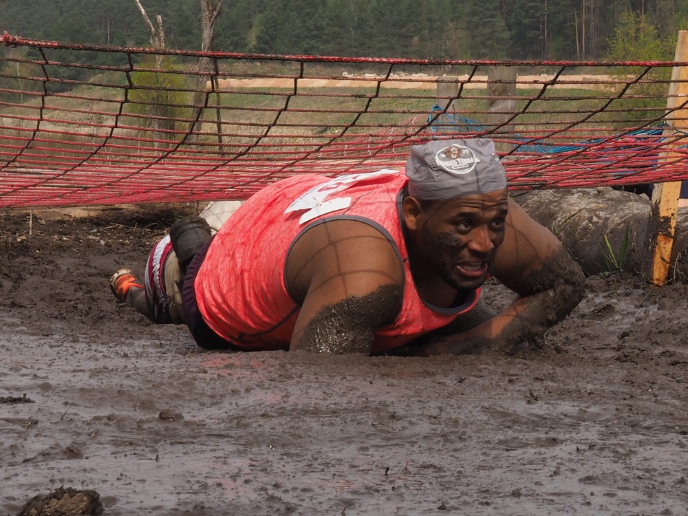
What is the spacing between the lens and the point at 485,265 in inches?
261

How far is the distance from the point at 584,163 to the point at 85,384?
209 inches

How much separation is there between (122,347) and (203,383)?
2.41m

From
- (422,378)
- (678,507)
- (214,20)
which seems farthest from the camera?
(214,20)

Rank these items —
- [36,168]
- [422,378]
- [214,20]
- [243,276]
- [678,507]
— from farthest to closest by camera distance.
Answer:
[214,20] > [36,168] > [243,276] > [422,378] > [678,507]

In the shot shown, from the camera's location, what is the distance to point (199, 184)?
448 inches

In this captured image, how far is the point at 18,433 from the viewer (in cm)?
462

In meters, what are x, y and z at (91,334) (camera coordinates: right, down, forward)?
(-1.15, 0.35, 8.96)

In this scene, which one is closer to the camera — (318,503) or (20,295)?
(318,503)

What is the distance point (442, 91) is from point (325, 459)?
16.9m

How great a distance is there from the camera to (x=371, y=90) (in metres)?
77.1

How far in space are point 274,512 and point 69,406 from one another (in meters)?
1.62

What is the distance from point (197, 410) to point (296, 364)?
1027mm

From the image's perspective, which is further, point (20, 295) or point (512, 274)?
point (20, 295)

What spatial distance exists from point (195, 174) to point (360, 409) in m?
7.54

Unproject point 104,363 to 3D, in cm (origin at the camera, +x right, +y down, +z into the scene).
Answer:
(-83, 37, 684)

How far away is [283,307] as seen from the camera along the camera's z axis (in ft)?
23.0

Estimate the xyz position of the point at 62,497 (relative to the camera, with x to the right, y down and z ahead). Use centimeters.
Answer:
(-51, 44, 357)

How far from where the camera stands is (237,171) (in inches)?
416

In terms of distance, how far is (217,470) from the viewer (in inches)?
161

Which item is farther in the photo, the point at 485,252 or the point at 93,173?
the point at 93,173

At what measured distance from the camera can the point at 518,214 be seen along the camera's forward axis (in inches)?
286

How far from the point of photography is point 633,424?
5.01 meters
